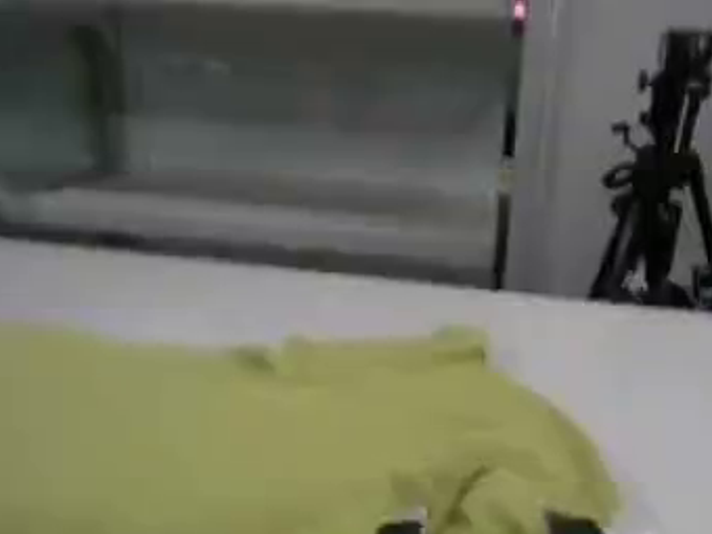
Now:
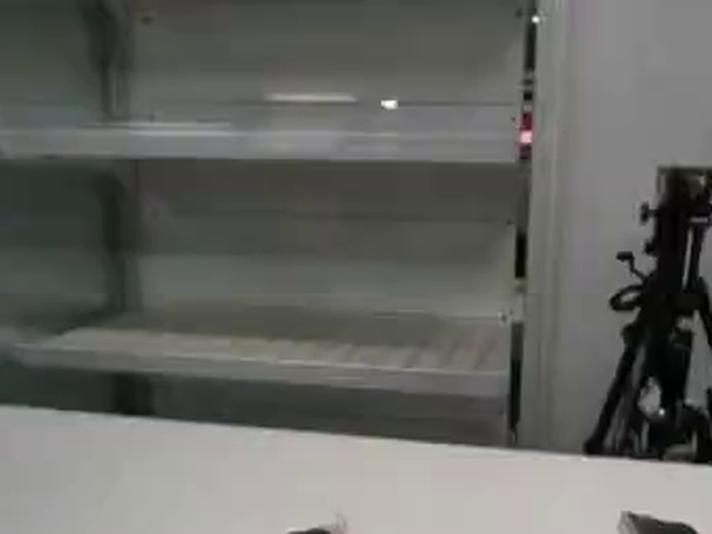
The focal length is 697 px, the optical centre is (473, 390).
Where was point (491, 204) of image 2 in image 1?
[484, 73]
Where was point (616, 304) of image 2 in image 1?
[609, 182]
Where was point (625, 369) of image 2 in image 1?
[612, 246]
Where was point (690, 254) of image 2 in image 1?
[684, 119]
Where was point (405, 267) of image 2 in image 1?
[397, 138]
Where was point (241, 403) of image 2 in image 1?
hidden
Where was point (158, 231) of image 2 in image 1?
[143, 90]
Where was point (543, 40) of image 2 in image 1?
out of view
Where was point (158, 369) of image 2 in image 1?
[146, 229]
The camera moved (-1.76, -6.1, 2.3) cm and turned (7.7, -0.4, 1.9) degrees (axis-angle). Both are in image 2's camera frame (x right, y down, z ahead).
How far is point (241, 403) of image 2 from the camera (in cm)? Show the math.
Match in image 1: hidden, so can't triangulate
Estimated depth ≈ 159.1 cm
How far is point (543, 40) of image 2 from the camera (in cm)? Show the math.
Match in image 1: out of view, so can't triangulate
Estimated depth ≈ 136.6 cm
